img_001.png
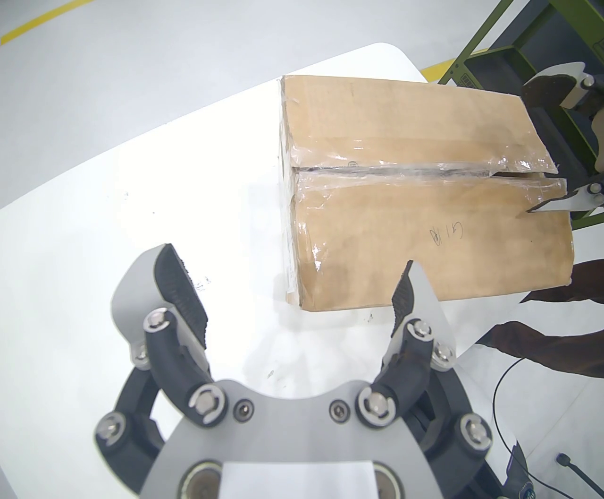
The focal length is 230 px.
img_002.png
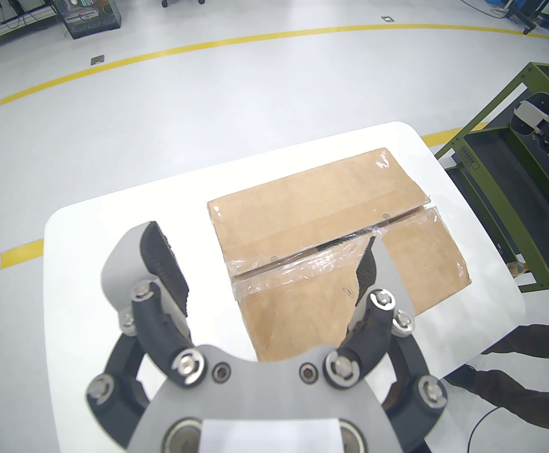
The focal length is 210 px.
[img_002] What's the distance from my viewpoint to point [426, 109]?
Roughly 59.8 inches.
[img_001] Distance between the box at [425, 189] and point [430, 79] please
Roughly 63.0 inches.
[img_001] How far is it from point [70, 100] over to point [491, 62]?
Roughly 71.8 inches.
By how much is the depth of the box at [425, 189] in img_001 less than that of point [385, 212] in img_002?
3.1 inches.
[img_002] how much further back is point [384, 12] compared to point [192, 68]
Roughly 22.5 inches.
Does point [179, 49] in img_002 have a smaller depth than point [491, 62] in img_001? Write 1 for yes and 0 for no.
0
